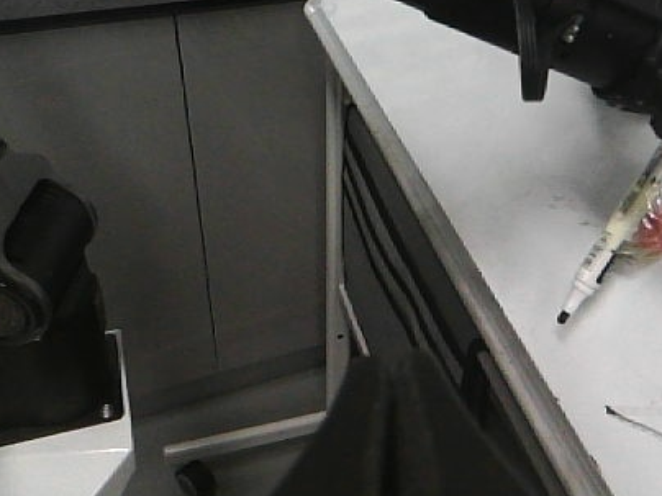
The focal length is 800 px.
Okay, the spot at pixel x=354, y=495 versus the spot at pixel x=281, y=92: which one's closer to the camera? Answer in a sentence.
Answer:
Of the spot at pixel x=354, y=495 and the spot at pixel x=281, y=92, the lower depth value goes to the spot at pixel x=354, y=495.
I'd like to know which is nearer the camera: the spot at pixel x=489, y=215 or the spot at pixel x=423, y=136. Answer in a sentence.
Answer:
Between the spot at pixel x=489, y=215 and the spot at pixel x=423, y=136, the one more in the foreground is the spot at pixel x=489, y=215.
What's the z-distance of the spot at pixel x=262, y=190 from the camera? Round it. Answer in a sentence.
Answer:
Along the camera's viewing axis, the spot at pixel x=262, y=190 is 114 cm out.
Is the spot at pixel x=630, y=66 nearer the camera than the spot at pixel x=251, y=352, or is it the reverse? Answer in a sentence.
Answer:
Weighing the spot at pixel x=630, y=66 against the spot at pixel x=251, y=352 for camera distance, the nearer is the spot at pixel x=630, y=66.
How far apart, point to point, are the spot at pixel x=281, y=92 and the spot at pixel x=251, y=352? Round it. Answer in a sentence.
Answer:
A string stretched from the spot at pixel x=281, y=92 to the spot at pixel x=251, y=352 would measure 50 cm.
Tell me the distance between the spot at pixel x=262, y=190 and the spot at pixel x=489, y=215. Round it. Answer in a sentence.
Answer:
A string stretched from the spot at pixel x=262, y=190 to the spot at pixel x=489, y=215 would measure 65 cm.
Using depth, how far is the spot at pixel x=354, y=495 from the spot at pixel x=630, y=66? Round it. Answer in a sentence.
Answer:
The 3D distance between the spot at pixel x=354, y=495 and the spot at pixel x=630, y=66 comes to 30 cm.
